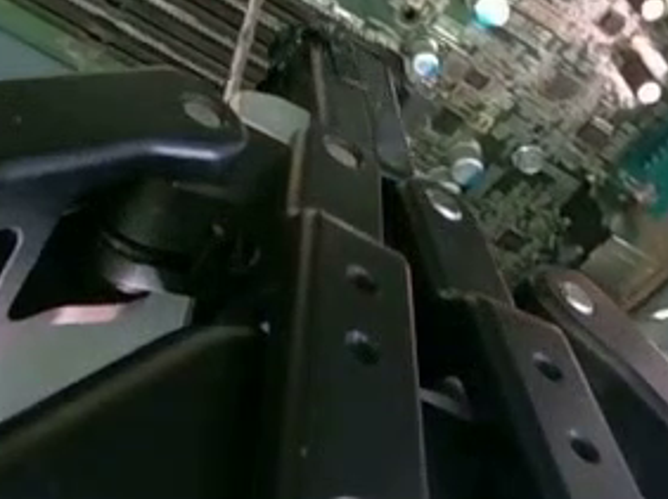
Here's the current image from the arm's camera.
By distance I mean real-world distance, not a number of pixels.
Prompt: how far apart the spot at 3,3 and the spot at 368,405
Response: Close to 17.7 cm.

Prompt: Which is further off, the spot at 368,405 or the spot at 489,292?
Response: The spot at 489,292 sits farther back.

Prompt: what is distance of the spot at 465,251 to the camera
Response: 12.1 cm from the camera.

